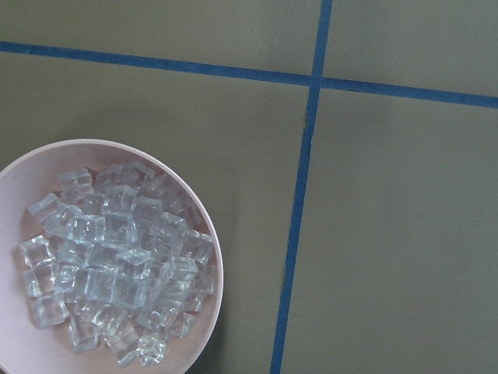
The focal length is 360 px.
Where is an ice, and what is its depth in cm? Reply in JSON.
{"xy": [49, 309], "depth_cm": 31.9}
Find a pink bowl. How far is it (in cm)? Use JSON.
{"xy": [29, 350], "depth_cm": 30.4}
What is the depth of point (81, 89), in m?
0.360
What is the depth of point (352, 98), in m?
0.345
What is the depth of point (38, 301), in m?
0.318
